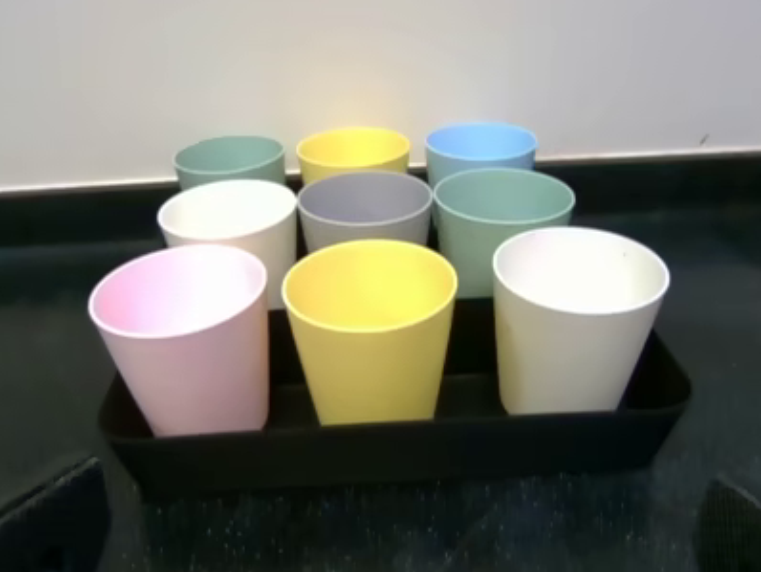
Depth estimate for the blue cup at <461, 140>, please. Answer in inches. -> Maybe 17.6 inches.
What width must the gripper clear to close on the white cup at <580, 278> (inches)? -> That'd be about 2.6 inches.
